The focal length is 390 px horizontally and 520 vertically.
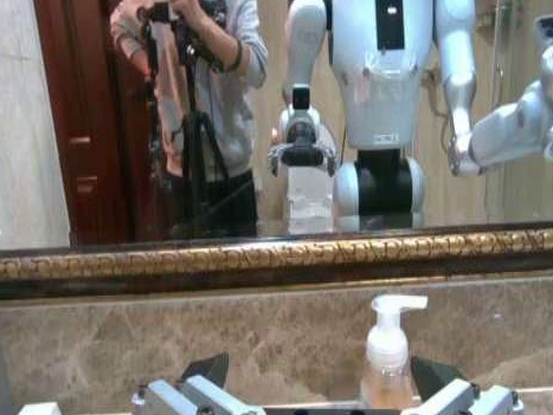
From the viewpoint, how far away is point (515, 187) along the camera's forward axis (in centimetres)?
197.6

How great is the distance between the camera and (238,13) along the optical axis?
1.12 metres

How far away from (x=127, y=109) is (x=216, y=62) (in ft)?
1.53

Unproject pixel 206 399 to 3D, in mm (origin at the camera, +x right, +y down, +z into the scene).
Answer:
(-22, 46, 122)

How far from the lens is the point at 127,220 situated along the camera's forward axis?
1.45 metres

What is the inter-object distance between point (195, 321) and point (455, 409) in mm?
318

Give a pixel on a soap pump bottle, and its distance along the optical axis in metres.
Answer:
[388, 354], 0.295 metres

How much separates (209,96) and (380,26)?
561mm

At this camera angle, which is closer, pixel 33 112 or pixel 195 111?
pixel 33 112

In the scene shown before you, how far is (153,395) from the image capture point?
0.423ft

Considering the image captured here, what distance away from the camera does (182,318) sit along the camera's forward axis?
0.40 metres

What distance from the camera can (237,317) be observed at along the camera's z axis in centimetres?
39.3

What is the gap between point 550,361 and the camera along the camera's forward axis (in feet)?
1.23

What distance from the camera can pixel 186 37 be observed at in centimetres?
111.1

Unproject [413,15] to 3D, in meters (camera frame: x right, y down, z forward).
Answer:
(0.288, -0.300, 0.795)

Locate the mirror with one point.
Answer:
[36,128]

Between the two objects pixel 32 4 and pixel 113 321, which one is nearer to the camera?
pixel 113 321

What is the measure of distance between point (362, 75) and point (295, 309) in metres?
0.53

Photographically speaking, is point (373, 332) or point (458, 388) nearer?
point (458, 388)
